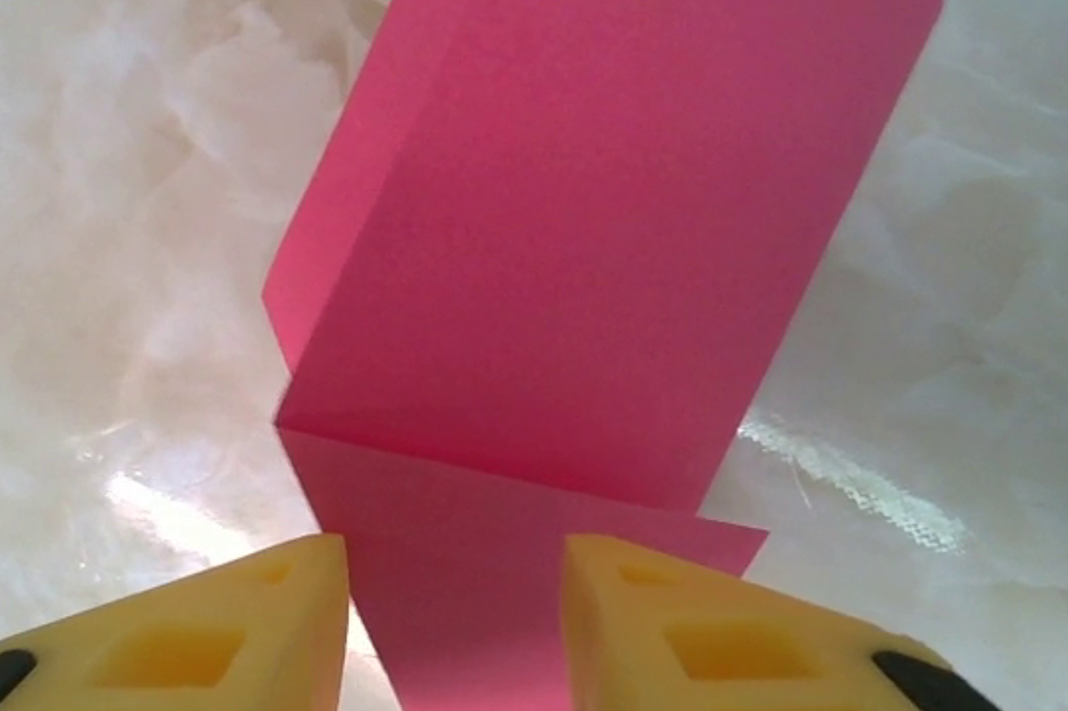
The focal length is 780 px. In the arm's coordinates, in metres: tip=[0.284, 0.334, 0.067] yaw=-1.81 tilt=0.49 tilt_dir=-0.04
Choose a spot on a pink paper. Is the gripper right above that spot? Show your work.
Pink paper: pixel (454, 546)
Going straight down, the gripper lands at: (457, 568)
Gap right in the picture ≈ -0.001 m
Gap up in the picture ≈ 0.003 m
Picture right, in the arm's axes = (cos(yaw), sin(yaw)) = (cos(-1.81), sin(-1.81)) = (-0.237, -0.972)
Picture up, in the arm's axes = (-sin(yaw), cos(yaw)) = (0.972, -0.237)
Move = gap right × picture right + gap up × picture up = -0.001 × (-0.237, -0.972) + 0.003 × (0.972, -0.237) = (0.003, 0.000) m
Goal = tip + move = (0.284, 0.334) + (0.003, 0.000) = (0.287, 0.334) m
Distance to move = √(0.003² + 0.000²) = 0.003 m
Lined up (within 0.02 m)? 0.003 < 0.02, so yes
